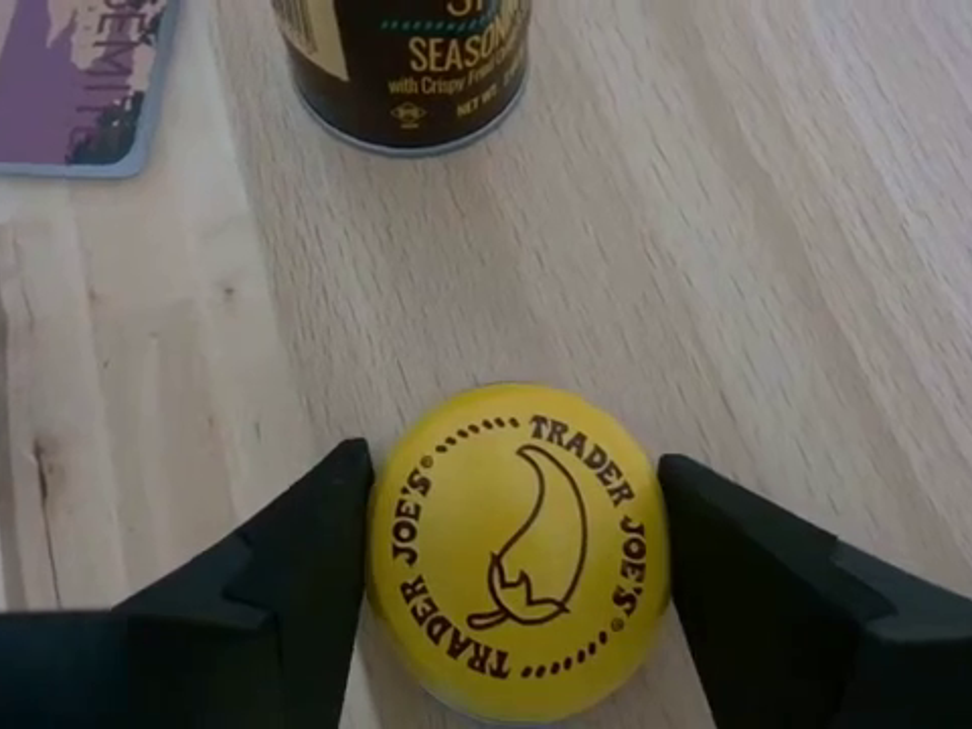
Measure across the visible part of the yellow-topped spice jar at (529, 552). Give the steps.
Real size ≈ 4.4 cm
Edges: (369, 552), (669, 552)
Size in the image = 669 − 369 = 300 px
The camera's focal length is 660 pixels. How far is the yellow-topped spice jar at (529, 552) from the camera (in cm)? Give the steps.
Distance = focal length × real size ÷ size in the image = 660 × 4.4 ÷ 300 = 9.7 cm
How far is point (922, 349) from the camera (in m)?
0.268
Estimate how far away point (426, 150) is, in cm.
28.1
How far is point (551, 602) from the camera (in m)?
0.093
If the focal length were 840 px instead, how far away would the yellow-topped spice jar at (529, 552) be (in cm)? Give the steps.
Distance = focal length × real size ÷ size in the image = 840 × 4.4 ÷ 300 = 12.3 cm
